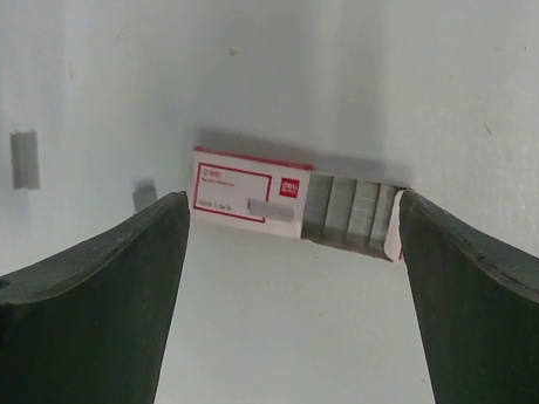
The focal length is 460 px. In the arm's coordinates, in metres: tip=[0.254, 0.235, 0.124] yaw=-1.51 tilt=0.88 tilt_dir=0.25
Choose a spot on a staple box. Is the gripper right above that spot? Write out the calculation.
Staple box: pixel (250, 193)
Going straight down, the gripper lands at: (338, 179)
Offset right in the image ≈ -0.047 m
Offset up in the image ≈ -0.007 m
Image right, in the arm's axes = (cos(yaw), sin(yaw)) = (cos(-1.51), sin(-1.51)) = (0.061, -0.998)
Image up, in the arm's axes = (-sin(yaw), cos(yaw)) = (0.998, 0.061)
Move = offset right × image right + offset up × image up = -0.047 × (0.061, -0.998) + (-0.007) × (0.998, 0.061) = (-0.010, 0.046) m
New position = tip + move = (0.254, 0.235) + (-0.010, 0.046) = (0.244, 0.281) m
Distance to move = √((-0.010)² + 0.046²) = 0.047 m
Lined up (within 0.02 m)? 0.047 ≥ 0.02, so no
